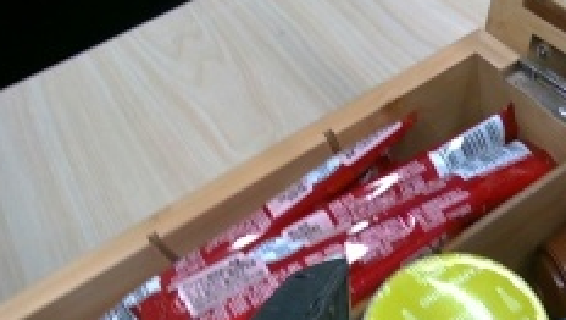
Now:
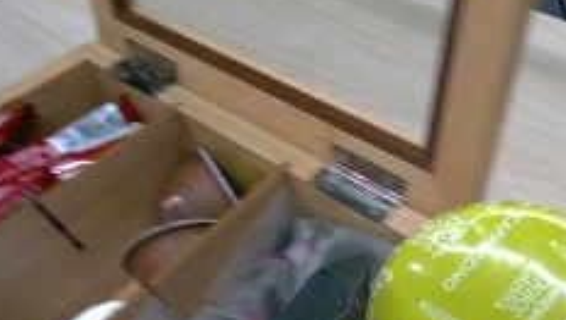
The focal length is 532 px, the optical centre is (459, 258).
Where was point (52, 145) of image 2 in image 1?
[434, 163]
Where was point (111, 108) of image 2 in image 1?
[496, 121]
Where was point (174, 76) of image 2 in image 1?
out of view
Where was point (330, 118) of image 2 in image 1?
out of view
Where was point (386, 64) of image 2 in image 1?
out of view
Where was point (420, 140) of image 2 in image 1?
out of view
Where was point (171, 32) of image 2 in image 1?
out of view
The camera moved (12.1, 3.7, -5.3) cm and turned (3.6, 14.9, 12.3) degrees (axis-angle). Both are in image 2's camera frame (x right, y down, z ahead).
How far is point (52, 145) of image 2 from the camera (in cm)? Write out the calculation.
Same point in image 1: (434, 163)
Lens distortion: small
Without the rotation = (434, 163) rotated by (-3.6, -14.9, -12.3) degrees = (275, 216)
Parallax in x = 275 - 52 = 223 px
Pixels from centre = 275 - 459 = -184 px
Depth = (focal length · move right - pixels from centre · move ahead) / parallax = (532 · 12.1 - (-184) · (-5.3)) / 223 = (6437.2 - 975.2) / 223 = 5462 / 223 = 24.5 cm
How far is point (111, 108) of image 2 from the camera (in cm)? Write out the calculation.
Same point in image 1: (496, 121)
Lens distortion: small
Without the rotation = (496, 121) rotated by (-3.6, -14.9, -12.3) degrees = (331, 164)
Parallax in x = 331 - 111 = 220 px
Pixels from centre = 331 - 459 = -128 px
Depth = (focal length · move right - pixels from centre · move ahead) / parallax = (532 · 12.1 - (-128) · (-5.3)) / 220 = (6437.2 - 678.4) / 220 = 5758.8 / 220 = 26.2 cm
